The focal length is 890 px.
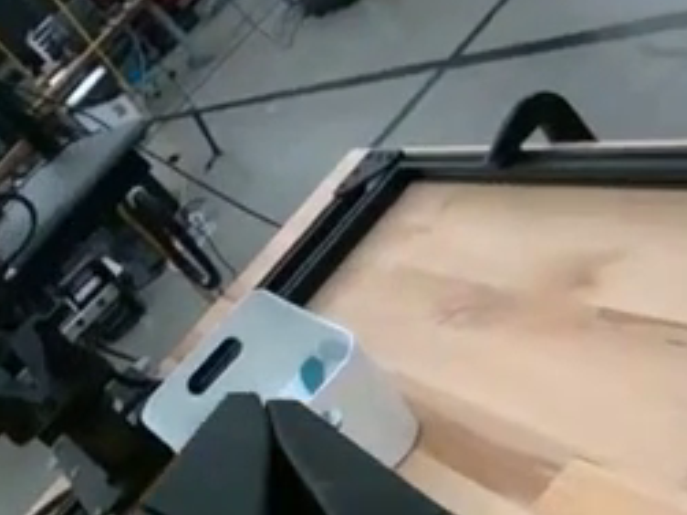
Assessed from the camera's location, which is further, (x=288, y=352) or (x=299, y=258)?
(x=299, y=258)

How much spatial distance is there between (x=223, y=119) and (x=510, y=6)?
201.0 centimetres

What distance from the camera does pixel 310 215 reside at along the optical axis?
0.953 meters

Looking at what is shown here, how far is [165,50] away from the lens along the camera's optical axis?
494.2 centimetres

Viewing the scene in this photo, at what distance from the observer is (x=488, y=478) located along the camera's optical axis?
1.703ft

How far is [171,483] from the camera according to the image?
0.252 feet

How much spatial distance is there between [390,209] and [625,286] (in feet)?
1.054

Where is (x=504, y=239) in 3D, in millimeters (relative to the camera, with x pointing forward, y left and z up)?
(691, -115, 12)

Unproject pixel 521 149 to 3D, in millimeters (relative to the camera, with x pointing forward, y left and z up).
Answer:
(735, -135, 84)

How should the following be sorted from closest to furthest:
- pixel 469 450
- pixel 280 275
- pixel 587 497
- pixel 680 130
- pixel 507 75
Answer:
1. pixel 587 497
2. pixel 469 450
3. pixel 280 275
4. pixel 680 130
5. pixel 507 75

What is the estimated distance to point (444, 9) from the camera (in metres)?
4.064

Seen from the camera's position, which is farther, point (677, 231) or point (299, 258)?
point (299, 258)

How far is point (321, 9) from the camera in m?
5.308

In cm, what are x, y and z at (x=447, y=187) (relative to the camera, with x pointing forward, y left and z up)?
(81.1, -8.7, 6.0)

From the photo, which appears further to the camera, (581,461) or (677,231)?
(677,231)

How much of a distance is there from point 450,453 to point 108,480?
1.162ft

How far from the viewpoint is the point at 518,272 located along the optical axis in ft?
2.125

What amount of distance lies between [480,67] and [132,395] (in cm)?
279.2

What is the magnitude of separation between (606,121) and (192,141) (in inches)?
115.44

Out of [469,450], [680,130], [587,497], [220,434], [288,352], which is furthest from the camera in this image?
[680,130]

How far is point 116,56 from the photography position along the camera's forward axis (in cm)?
478.8

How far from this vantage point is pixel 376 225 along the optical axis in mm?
848

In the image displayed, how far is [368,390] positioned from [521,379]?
0.092 metres
